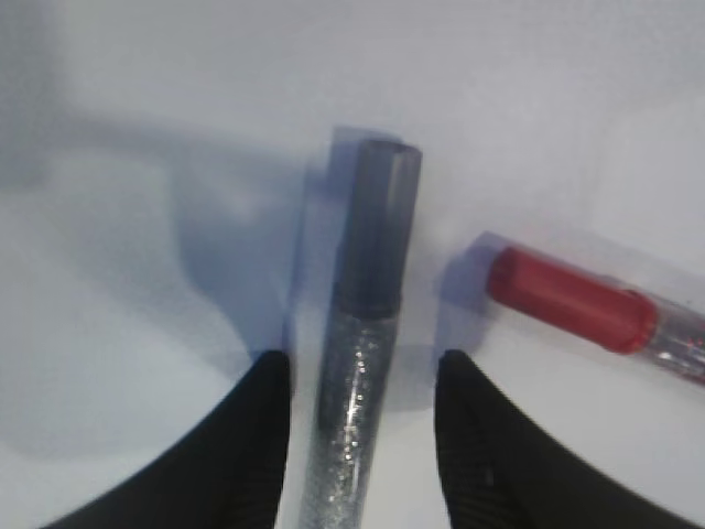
[request] How much distance separates the camera from point (551, 201)? I need it in inches.
[reply] From the viewpoint of this photo, point (551, 201) is 4.3 in away.
[request] Tell me the distance from the viewpoint to point (150, 101). I need it in inches.
[reply] The camera is separated from point (150, 101) by 3.7 in.
[request] Point (329, 193) is less than 8.3 in from camera, true? Reply YES or NO.
[reply] YES
[request] How far into the scene is the silver glue pen near (358, 363), counting from the camera? I need it in inches.
[reply] Looking through the camera, the silver glue pen near (358, 363) is about 4.3 in away.
[request] Distance between point (121, 151) and the silver glue pen near (358, 363) please
I need it in inches.
[reply] The Euclidean distance from point (121, 151) to the silver glue pen near (358, 363) measures 2.3 in.
[request] Is point (100, 50) in excess of 8 in from the lens? Reply YES or NO.
[reply] NO
